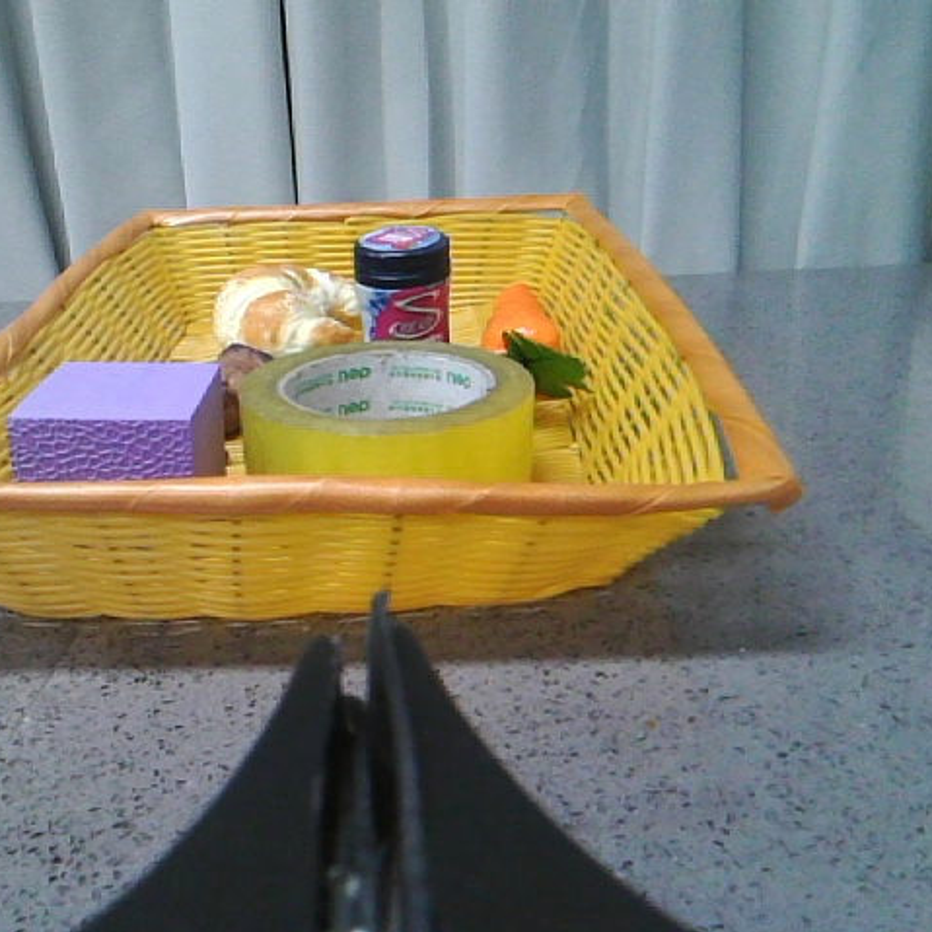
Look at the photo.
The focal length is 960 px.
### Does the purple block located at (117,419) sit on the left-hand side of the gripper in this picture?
yes

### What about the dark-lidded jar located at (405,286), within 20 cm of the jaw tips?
no

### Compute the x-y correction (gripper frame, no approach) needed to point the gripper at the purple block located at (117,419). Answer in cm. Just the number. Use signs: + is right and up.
(-7.8, -3.1)

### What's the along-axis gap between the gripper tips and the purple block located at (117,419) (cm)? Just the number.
19.6

